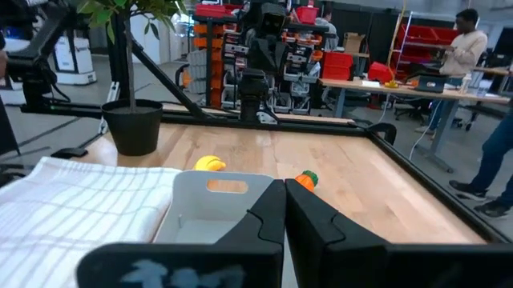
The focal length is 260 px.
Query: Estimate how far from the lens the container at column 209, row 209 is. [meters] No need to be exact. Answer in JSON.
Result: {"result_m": 0.37}
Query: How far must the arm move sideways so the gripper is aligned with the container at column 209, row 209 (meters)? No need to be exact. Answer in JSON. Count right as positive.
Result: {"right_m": -0.08}
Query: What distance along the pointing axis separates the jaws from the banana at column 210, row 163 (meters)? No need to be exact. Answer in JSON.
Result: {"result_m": 0.34}
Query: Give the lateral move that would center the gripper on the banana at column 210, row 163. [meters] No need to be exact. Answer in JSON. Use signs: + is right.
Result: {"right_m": -0.10}
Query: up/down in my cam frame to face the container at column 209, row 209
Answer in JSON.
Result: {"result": "down"}
